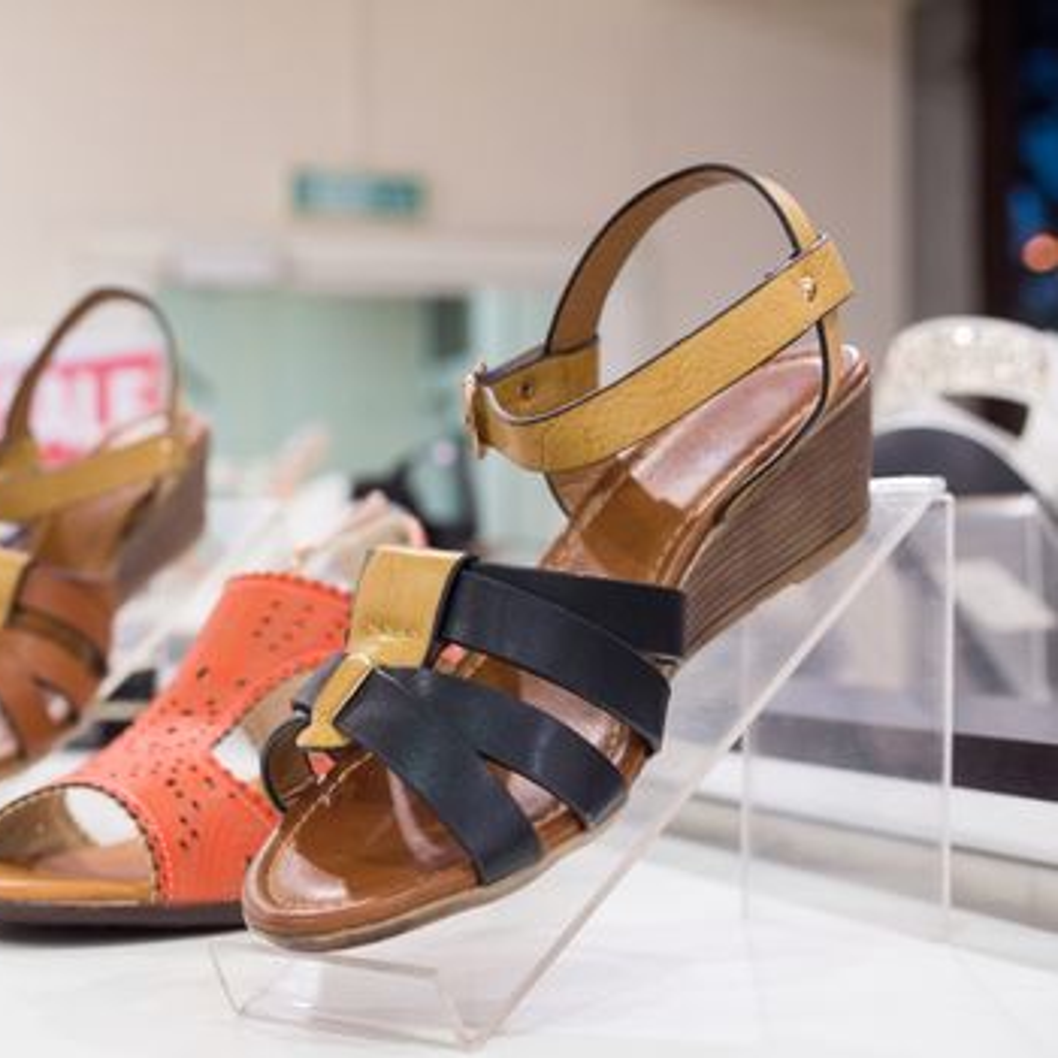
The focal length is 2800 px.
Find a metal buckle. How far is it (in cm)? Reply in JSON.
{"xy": [473, 409], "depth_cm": 77.7}
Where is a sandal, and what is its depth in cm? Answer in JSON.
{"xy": [587, 627], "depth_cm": 71.8}
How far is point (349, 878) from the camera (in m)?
0.708
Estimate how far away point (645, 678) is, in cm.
72.4
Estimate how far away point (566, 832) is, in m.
0.711
